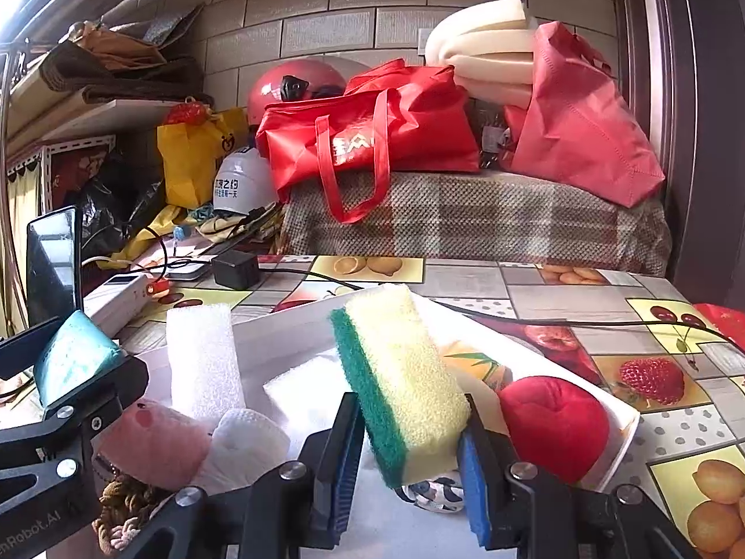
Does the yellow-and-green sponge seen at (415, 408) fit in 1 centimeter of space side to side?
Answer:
no
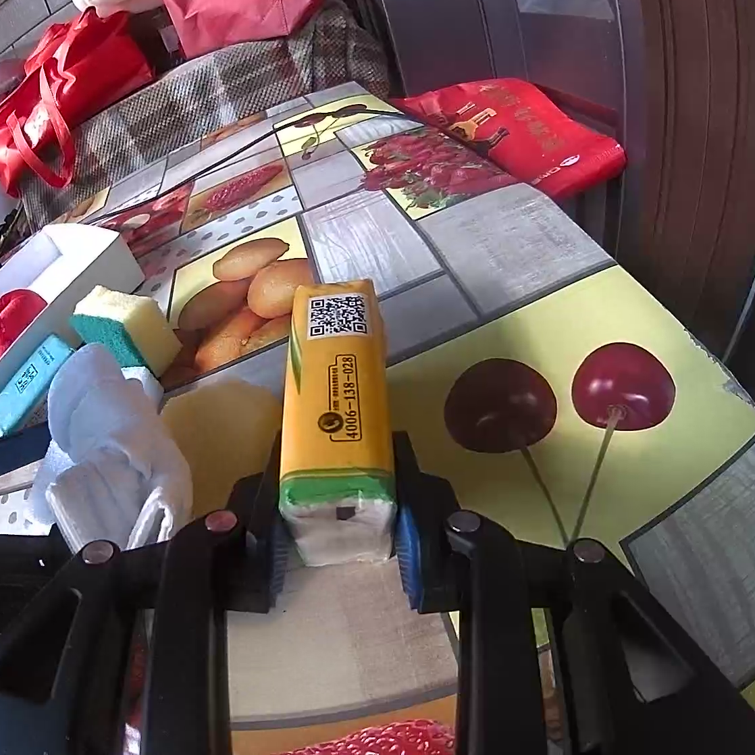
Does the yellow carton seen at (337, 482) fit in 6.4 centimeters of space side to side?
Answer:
yes
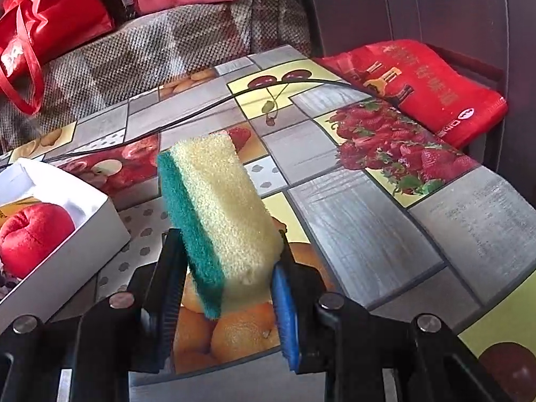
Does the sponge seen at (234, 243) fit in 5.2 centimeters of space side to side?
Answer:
yes
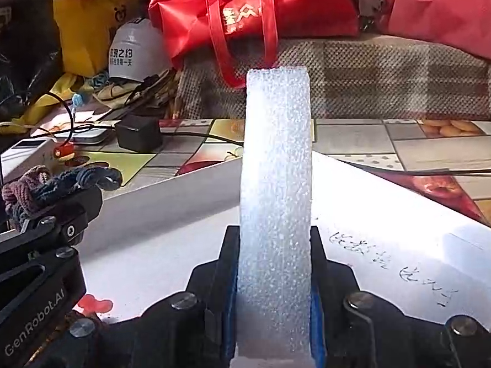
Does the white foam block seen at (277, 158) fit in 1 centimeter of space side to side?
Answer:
no
